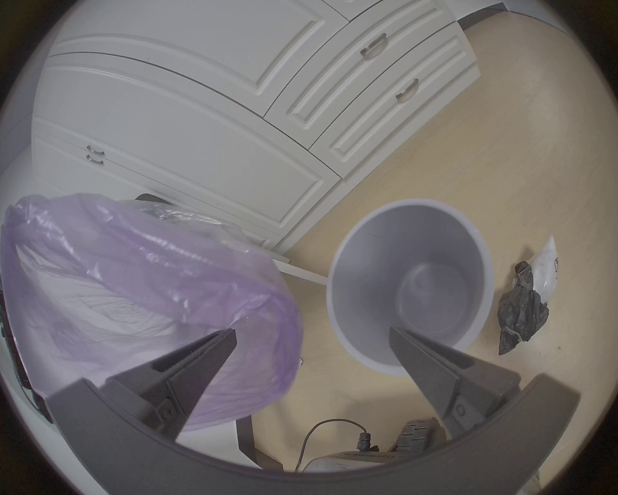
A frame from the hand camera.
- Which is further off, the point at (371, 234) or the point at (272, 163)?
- The point at (272, 163)
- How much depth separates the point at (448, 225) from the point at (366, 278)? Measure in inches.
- 5.5 inches
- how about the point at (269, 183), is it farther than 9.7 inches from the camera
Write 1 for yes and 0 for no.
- 1
